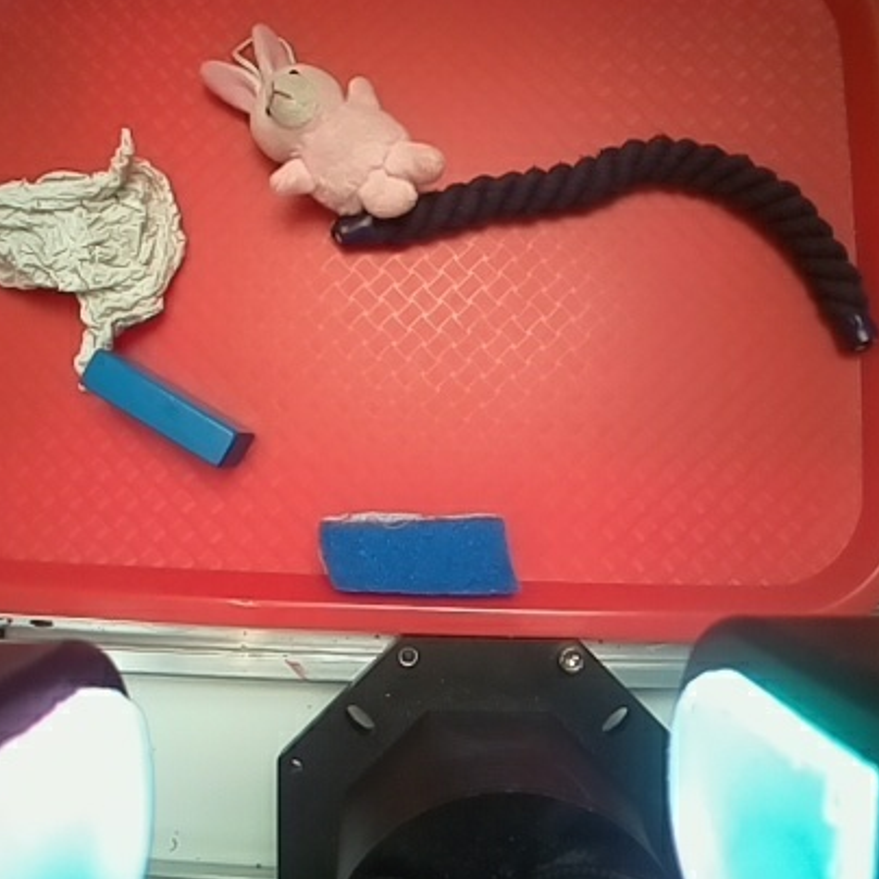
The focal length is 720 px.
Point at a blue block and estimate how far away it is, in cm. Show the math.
Position in the image: (166, 410)
Opposite edges: (88, 363), (240, 456)
Apparent size = sqrt((240 - 88)^2 + (456 - 363)^2) = 178 px
True size: about 6.5 cm
Distance from the camera = focal length * true size / apparent size = 720 * 6.5 / 178 = 26.3 cm
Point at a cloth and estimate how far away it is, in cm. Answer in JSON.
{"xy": [70, 236], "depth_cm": 26.8}
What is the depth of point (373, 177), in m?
0.263
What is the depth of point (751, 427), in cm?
27.6
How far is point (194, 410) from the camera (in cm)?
25.6
